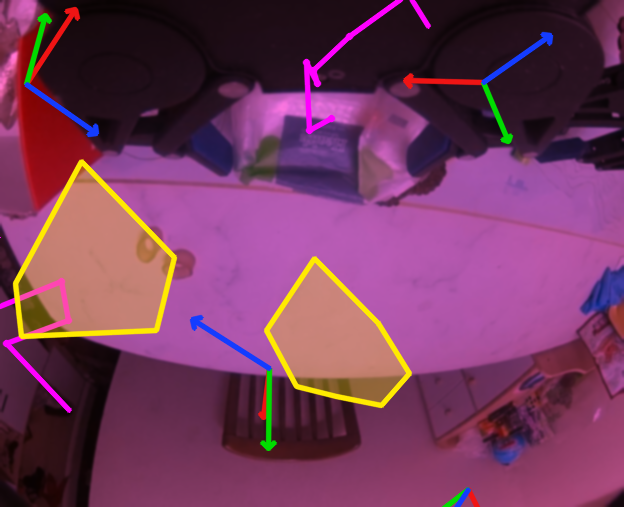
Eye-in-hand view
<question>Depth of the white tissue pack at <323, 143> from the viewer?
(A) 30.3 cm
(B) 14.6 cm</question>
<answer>(B)</answer>
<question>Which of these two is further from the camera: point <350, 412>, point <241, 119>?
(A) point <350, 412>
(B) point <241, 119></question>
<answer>(A)</answer>
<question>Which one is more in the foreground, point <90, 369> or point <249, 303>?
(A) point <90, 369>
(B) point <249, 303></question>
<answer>(B)</answer>
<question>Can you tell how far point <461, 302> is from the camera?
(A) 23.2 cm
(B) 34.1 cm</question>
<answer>(B)</answer>
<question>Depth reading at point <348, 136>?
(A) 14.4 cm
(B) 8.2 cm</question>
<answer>(A)</answer>
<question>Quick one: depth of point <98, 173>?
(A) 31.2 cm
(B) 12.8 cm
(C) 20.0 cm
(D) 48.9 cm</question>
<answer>(C)</answer>
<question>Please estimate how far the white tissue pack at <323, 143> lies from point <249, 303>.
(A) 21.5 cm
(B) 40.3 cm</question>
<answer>(A)</answer>
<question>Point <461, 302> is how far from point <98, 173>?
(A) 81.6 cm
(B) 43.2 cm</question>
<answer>(B)</answer>
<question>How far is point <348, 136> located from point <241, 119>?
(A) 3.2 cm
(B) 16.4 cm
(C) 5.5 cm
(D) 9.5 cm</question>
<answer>(C)</answer>
